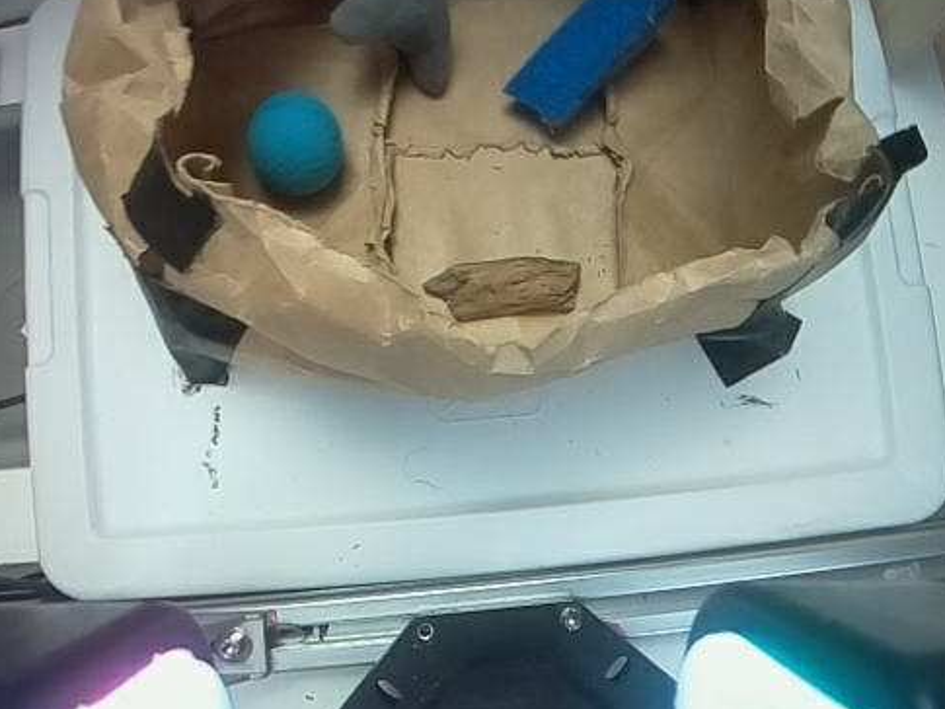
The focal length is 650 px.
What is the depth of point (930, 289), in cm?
27.9
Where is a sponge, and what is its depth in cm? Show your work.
Position in the image: (616, 20)
Edges: (568, 22), (618, 70)
Size in the image = sqrt((618 - 568)^2 + (70 - 22)^2) = 69 px
Actual size ≈ 2.9 cm
Distance from the camera = focal length * actual size / size in the image = 650 * 2.9 / 69 = 27.3 cm
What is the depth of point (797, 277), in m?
0.164
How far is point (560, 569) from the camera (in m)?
0.276
